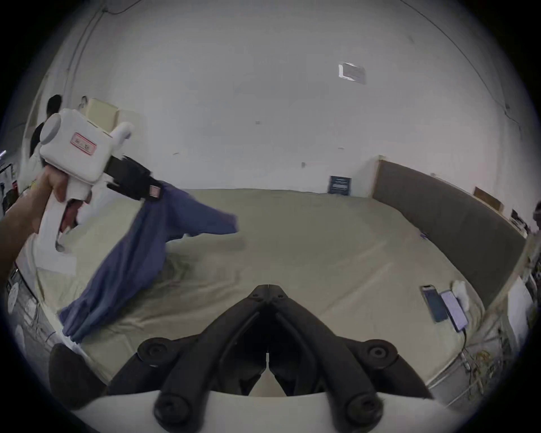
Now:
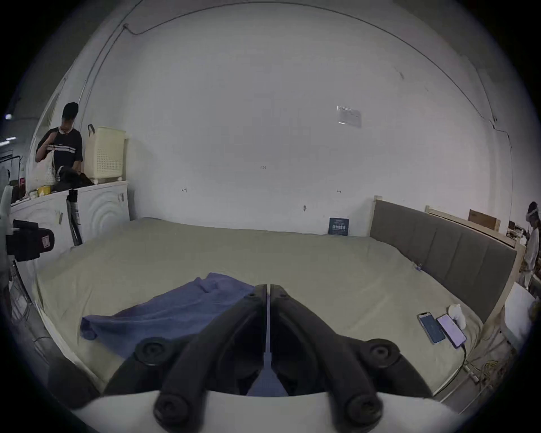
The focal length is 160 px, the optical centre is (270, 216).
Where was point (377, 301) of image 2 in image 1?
[379, 268]
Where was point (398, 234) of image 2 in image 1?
[402, 198]
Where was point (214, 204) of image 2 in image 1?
[207, 165]
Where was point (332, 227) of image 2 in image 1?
[332, 185]
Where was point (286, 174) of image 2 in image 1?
[282, 129]
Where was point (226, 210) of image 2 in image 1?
[220, 170]
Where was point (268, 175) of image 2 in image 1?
[263, 131]
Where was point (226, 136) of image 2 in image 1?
[217, 92]
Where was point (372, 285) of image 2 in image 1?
[374, 250]
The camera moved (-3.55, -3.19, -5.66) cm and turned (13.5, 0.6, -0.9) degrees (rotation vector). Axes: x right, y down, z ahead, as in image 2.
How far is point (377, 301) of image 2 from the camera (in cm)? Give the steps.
In image 1: (379, 268)
Lens distortion: too large to triangulate
Depth by eye ≈ 43.2 cm
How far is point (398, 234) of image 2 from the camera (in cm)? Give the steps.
In image 1: (402, 198)
Lens distortion: too large to triangulate
Depth by eye ≈ 80.4 cm
